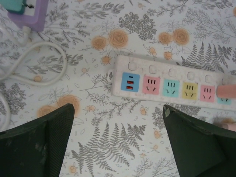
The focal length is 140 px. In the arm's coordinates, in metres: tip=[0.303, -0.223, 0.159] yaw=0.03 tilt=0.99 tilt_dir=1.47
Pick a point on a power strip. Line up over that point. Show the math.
Power strip: pixel (173, 85)
Going straight down, the gripper lands at: (104, 105)
Gap right in the image ≈ 0.135 m
Gap up in the image ≈ 0.042 m
Image right, in the arm's axes = (cos(yaw), sin(yaw)) = (cos(0.03), sin(0.03)) = (1.000, 0.030)
Image up, in the arm's axes = (-sin(yaw), cos(yaw)) = (-0.030, 1.000)
Move = gap right · image right + gap up · image up = 0.135 · (1.000, 0.030) + 0.042 · (-0.030, 1.000) = (0.134, 0.046) m
Target = tip + move = (0.303, -0.223) + (0.134, 0.046) = (0.437, -0.177) m
Length of the move = √(0.134² + 0.046²) = 0.142 m
Lined up to begin with (within 0.02 m)? 0.142 ≥ 0.02, so no
